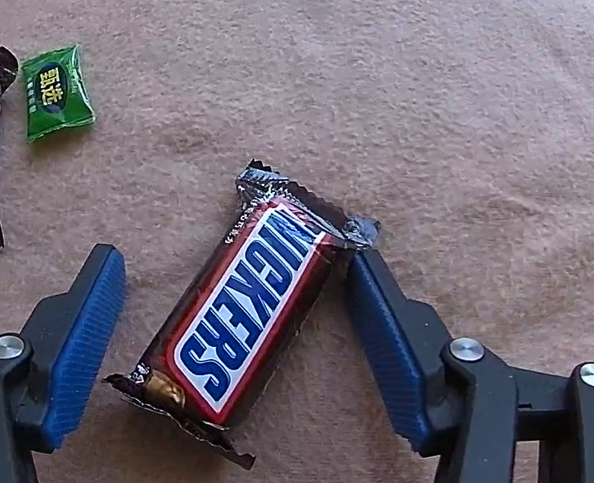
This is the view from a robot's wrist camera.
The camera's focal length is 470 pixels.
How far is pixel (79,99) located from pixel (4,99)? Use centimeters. They're about 3.5 cm apart.
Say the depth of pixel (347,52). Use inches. Estimated at 6.1 in.
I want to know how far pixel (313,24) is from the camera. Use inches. Pixel (313,24) sits about 6.4 in away.
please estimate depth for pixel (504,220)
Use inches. Its depth is about 5.3 in.
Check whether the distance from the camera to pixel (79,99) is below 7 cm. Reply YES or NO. NO
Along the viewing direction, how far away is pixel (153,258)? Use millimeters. 125 mm or so.
